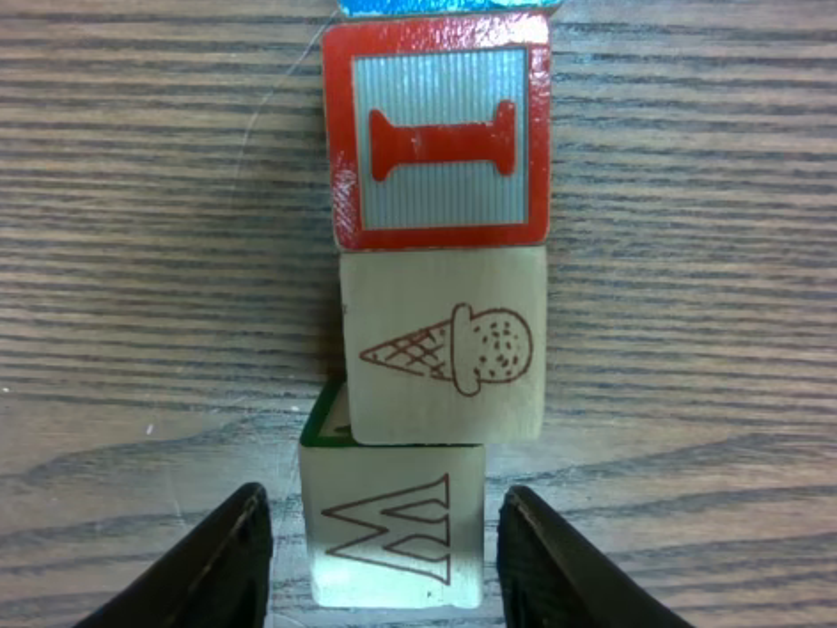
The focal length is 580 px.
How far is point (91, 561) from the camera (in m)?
0.135
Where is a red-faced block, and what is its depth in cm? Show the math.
Pixel: (435, 80)
Opposite edges: (329, 139), (547, 127)
Size in pixels = sqrt((547 - 329)^2 + (139 - 127)^2) = 218 px
Actual size: about 2.9 cm
Depth = focal length * actual size / size in pixels = 580 * 2.9 / 218 = 7.7 cm
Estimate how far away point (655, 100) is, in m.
0.101
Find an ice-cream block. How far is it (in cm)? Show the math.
Pixel: (444, 307)
Opposite edges: (347, 350), (544, 343)
Size in pixels = sqrt((544 - 347)^2 + (350 - 343)^2) = 197 px
Actual size: about 2.9 cm
Depth = focal length * actual size / size in pixels = 580 * 2.9 / 197 = 8.5 cm
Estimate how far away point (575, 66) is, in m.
0.101
